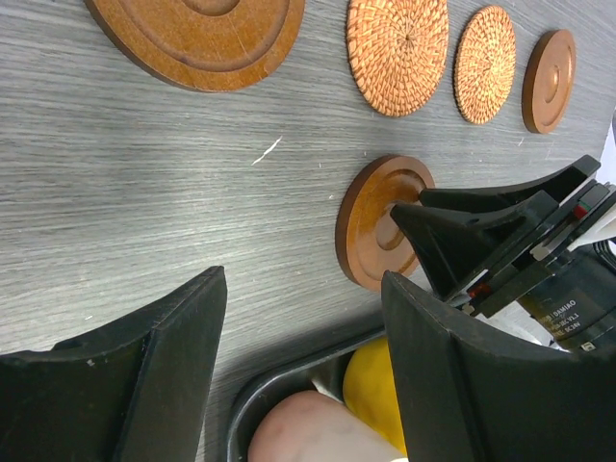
Estimate the distance between the camera and pixel x=479, y=312. Answer: approx. 238 mm
How far back from the lens is pixel x=22, y=328? Answer: approx. 164 mm
Give me the direct distance from pixel x=22, y=328 to pixel x=381, y=199. Answer: approx. 226 mm
Compute the depth of pixel x=239, y=362 in camera coordinates. Answer: approx. 246 mm
I want to know how far pixel x=129, y=230 is from the camera. Answer: approx. 183 mm
Is pixel x=381, y=199 or pixel x=61, y=269 the nearer one? Answer: pixel x=61, y=269
From the camera, how far is pixel x=496, y=126? Answer: approx. 383 mm
